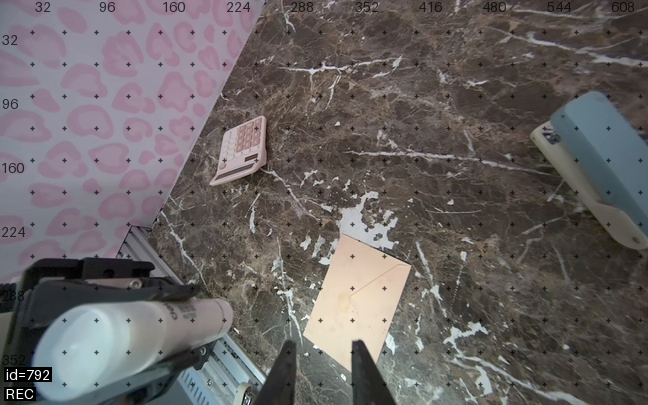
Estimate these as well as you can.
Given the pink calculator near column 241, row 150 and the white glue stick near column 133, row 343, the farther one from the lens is the pink calculator.
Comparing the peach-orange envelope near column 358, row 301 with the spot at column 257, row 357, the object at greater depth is the spot at column 257, row 357.
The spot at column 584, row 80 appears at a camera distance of 28.6 centimeters.
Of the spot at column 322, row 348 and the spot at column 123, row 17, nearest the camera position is the spot at column 322, row 348.
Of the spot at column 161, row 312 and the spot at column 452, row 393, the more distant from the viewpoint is the spot at column 452, row 393.
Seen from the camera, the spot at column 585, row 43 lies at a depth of 29.5 centimeters.
